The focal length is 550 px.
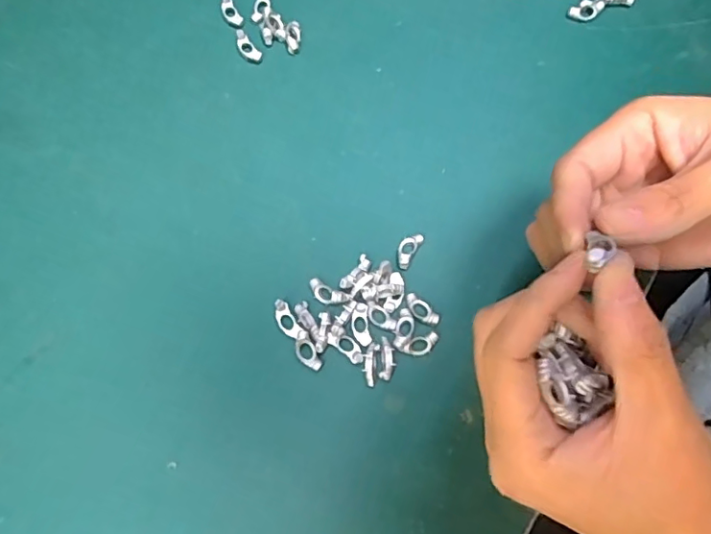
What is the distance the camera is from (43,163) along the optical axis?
1.043ft

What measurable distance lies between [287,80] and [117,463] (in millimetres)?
227

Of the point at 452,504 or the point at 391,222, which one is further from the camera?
the point at 391,222

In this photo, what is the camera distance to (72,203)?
0.310 metres

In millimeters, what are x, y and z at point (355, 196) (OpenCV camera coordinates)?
(0, -39, 307)

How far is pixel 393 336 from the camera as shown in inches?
10.91

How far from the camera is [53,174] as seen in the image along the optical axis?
0.316 metres

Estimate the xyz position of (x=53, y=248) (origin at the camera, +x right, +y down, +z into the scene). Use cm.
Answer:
(-16.3, -1.0, 30.1)

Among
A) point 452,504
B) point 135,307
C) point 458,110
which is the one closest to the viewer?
point 452,504

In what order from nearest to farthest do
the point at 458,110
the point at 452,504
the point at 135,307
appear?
1. the point at 452,504
2. the point at 135,307
3. the point at 458,110

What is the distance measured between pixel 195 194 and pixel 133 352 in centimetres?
9.1

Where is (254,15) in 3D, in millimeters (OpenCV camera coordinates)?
(-62, -154, 342)

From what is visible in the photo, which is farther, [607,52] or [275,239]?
[607,52]

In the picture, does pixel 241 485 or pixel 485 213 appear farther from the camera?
pixel 485 213

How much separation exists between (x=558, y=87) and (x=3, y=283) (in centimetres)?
32.9

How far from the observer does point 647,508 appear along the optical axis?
16.3cm

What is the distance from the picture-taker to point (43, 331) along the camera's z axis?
0.940ft

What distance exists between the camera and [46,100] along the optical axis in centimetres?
33.1

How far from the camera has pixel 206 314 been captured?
11.30 inches

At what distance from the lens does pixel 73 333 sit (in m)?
0.286

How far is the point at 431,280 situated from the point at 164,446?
15.5 centimetres

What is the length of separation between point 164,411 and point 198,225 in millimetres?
99

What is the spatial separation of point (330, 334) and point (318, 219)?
6.6cm
